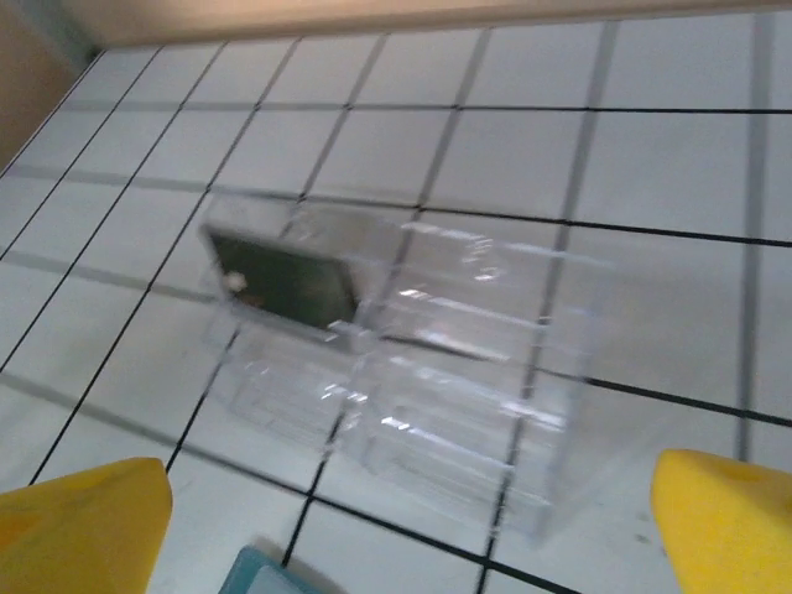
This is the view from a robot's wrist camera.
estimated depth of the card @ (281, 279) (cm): 24.5
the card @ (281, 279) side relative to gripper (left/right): left
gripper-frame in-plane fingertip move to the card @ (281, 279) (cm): left by 6.0; down by 2.7
